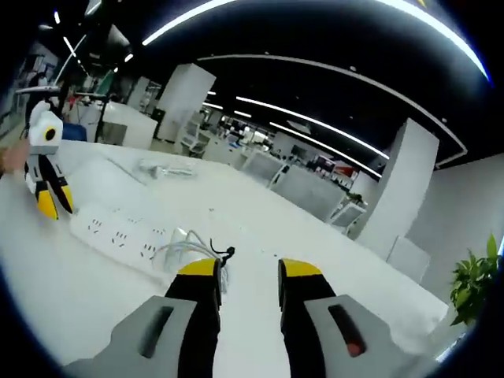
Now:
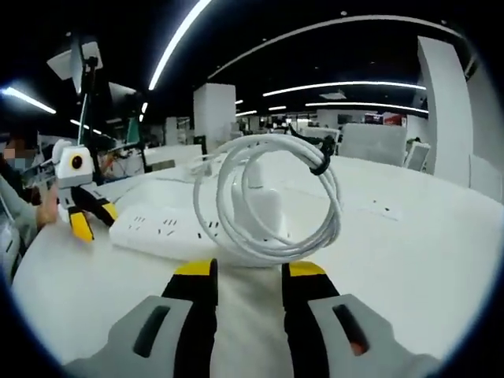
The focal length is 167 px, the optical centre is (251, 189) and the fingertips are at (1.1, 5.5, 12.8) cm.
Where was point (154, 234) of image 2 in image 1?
[109, 241]
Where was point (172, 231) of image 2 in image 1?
[123, 244]
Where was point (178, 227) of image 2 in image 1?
[126, 241]
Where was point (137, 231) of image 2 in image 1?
[95, 234]
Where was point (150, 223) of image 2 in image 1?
[105, 229]
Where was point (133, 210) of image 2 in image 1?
[91, 210]
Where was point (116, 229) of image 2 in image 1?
[76, 225]
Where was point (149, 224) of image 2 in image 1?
[104, 229]
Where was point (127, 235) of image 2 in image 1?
[86, 233]
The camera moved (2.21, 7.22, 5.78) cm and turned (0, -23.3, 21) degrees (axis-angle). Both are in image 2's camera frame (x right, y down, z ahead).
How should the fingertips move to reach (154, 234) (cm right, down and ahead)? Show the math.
Match in image 1: (109, 241)
Lens distortion: too large to triangulate
Estimated depth ≈ 14.5 cm
Right of the camera ≈ -9.8 cm
Down from the camera ≈ 4.6 cm
Offset = (right, down, depth) − fingertips = (-9.8, 4.6, 14.5) − (1.1, 5.5, 12.8) = (-10.9, -0.9, 1.7) cm
Is that point where the fingertips would close? no
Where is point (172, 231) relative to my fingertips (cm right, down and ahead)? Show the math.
Match in image 1: (123, 244)
Lens distortion: too large to triangulate
Estimated depth ≈ 14.9 cm
Right of the camera ≈ -7.8 cm
Down from the camera ≈ 4.1 cm
Offset = (right, down, depth) − fingertips = (-7.8, 4.1, 14.9) − (1.1, 5.5, 12.8) = (-8.9, -1.4, 2.1) cm
Is that point where the fingertips would close? no
